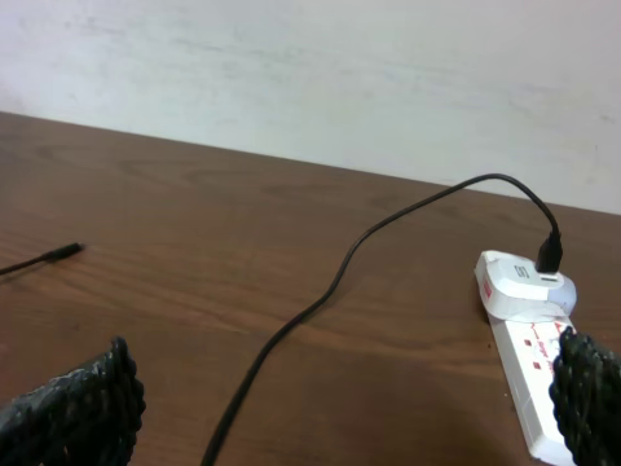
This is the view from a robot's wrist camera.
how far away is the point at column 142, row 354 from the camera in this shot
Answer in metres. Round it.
about 0.30 metres
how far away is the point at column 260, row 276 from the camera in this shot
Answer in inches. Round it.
about 15 inches
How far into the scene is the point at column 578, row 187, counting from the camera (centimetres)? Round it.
about 57 centimetres
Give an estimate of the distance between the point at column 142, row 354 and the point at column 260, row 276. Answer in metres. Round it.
about 0.12 metres
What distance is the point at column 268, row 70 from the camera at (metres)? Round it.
about 0.56 metres
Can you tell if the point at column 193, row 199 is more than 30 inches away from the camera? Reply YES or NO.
NO
